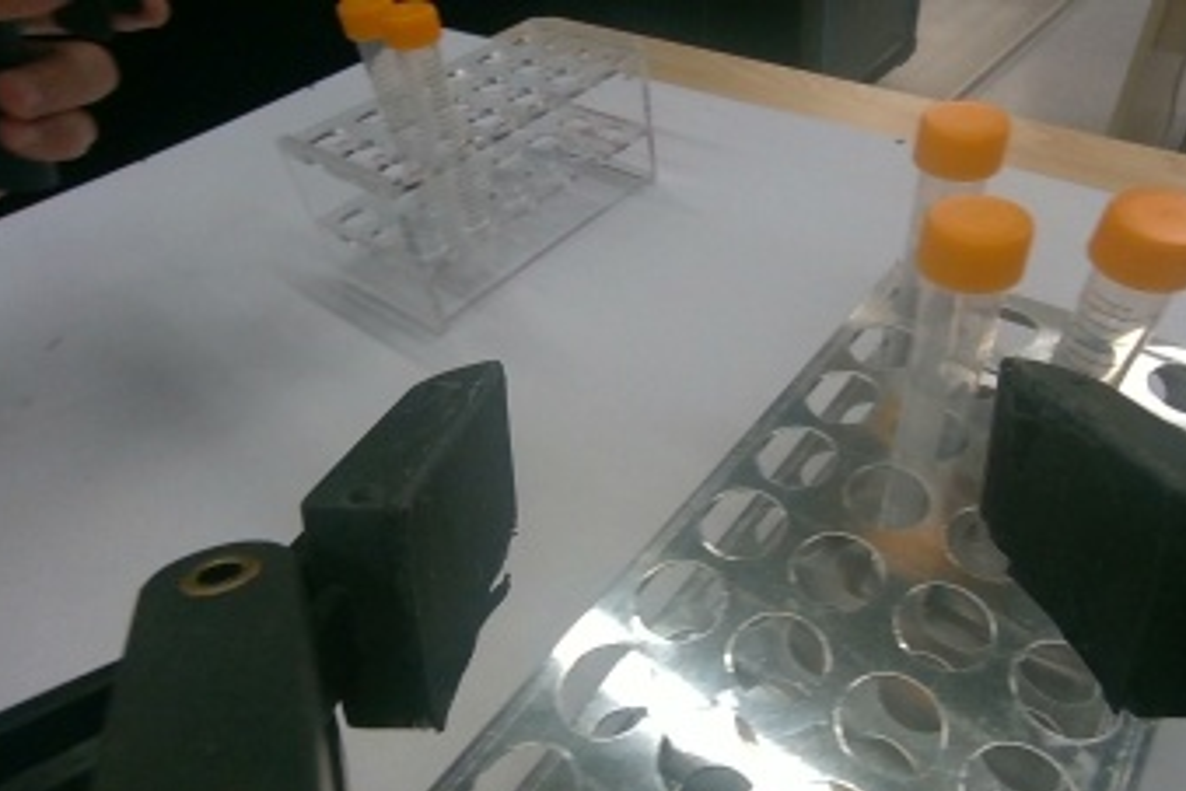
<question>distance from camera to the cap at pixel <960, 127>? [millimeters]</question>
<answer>175 millimeters from the camera.</answer>
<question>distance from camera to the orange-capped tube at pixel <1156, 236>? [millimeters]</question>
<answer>142 millimeters from the camera.</answer>
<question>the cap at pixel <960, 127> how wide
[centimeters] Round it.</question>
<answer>Roughly 2 centimeters.</answer>
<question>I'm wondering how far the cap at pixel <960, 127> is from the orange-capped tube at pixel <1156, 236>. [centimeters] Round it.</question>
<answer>approx 5 centimeters</answer>
